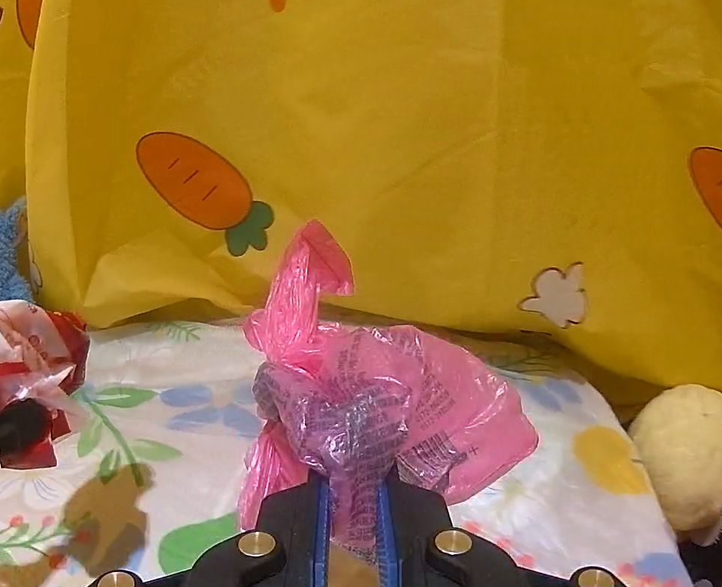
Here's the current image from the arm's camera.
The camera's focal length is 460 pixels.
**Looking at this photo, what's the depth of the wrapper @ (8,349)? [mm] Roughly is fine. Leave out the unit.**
152

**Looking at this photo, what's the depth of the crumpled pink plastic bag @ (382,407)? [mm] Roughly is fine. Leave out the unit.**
115

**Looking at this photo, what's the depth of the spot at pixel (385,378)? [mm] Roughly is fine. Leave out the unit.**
119

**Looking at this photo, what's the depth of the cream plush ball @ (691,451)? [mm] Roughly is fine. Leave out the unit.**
311

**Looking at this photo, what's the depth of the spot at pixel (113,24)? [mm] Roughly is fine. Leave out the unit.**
327

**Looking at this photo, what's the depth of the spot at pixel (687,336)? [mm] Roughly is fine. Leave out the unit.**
407

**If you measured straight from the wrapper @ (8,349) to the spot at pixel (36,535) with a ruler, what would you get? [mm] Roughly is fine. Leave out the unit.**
163

